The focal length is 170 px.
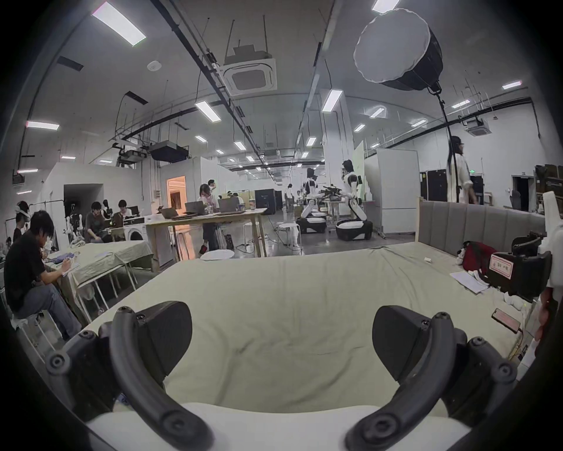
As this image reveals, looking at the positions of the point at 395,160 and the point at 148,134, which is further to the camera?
the point at 148,134

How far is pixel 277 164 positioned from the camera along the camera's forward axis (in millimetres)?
7677

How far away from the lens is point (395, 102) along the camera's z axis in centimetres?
482.3

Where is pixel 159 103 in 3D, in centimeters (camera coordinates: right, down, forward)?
(-380.6, -379.2, 329.4)

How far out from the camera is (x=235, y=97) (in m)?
4.963

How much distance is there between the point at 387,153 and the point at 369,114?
487.9 centimetres

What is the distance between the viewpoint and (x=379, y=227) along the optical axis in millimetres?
3064

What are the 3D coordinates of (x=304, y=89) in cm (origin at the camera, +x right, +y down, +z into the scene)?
(82.9, -494.4, 472.1)

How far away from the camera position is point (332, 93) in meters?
3.017

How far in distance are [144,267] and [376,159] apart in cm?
425.4

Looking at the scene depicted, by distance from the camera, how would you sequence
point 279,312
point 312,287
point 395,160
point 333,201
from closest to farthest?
1. point 279,312
2. point 312,287
3. point 395,160
4. point 333,201

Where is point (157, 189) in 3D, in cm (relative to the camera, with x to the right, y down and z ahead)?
(-553.2, -163.3, 599.4)

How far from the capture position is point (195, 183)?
6.234 m

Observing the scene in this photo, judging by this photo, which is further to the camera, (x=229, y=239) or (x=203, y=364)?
(x=229, y=239)

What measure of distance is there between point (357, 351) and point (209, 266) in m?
0.983

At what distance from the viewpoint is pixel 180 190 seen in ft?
21.579

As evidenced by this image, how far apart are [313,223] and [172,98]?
549.9cm

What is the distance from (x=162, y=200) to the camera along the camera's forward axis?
20.576 ft

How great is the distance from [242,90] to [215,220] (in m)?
2.809

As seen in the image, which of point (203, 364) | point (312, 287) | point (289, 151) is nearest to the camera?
point (203, 364)

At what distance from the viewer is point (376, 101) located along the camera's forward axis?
5.153 metres

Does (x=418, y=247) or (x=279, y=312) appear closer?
(x=279, y=312)

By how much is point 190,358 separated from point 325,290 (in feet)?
1.896
